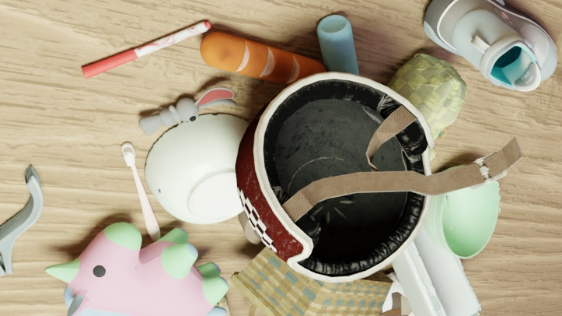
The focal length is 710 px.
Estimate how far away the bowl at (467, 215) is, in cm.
113.5
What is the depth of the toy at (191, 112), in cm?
82.2
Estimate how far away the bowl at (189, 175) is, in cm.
88.6
